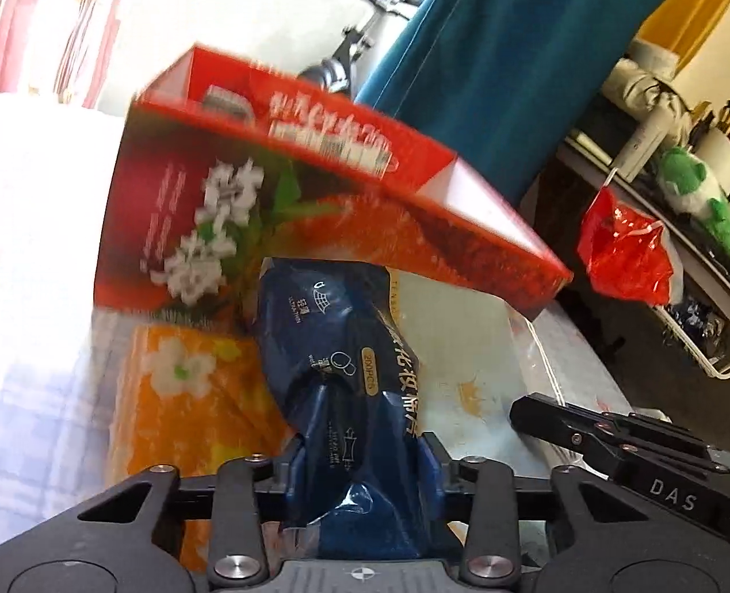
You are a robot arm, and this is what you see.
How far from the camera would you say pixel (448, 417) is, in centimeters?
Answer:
It's about 18.2 centimeters away.
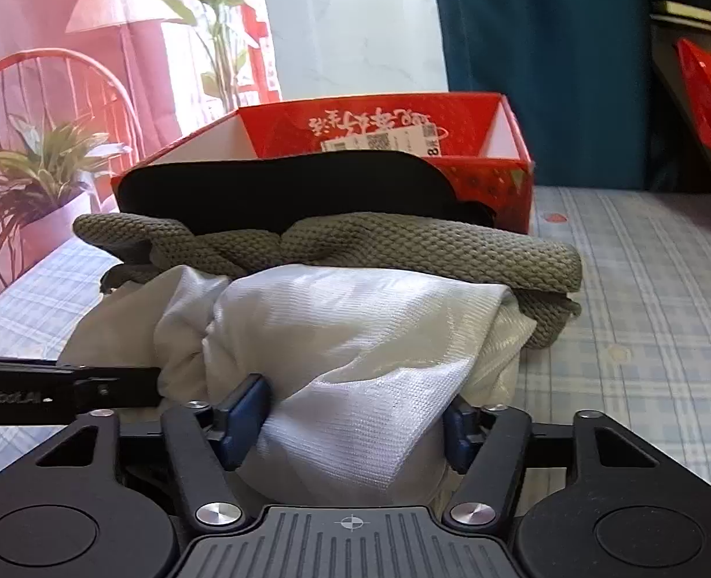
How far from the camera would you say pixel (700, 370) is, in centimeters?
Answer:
It's about 22.8 centimeters away.
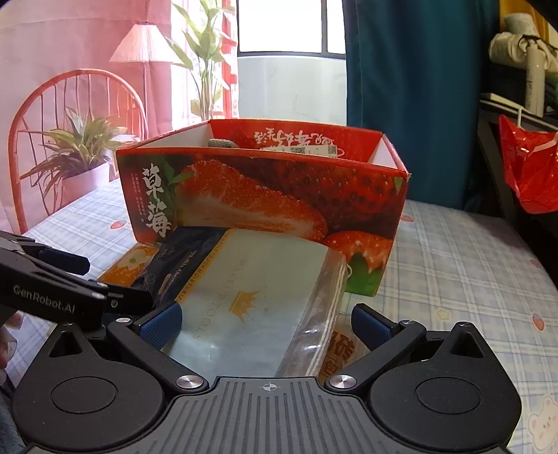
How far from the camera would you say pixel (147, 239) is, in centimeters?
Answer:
It's about 31.3 centimeters away.
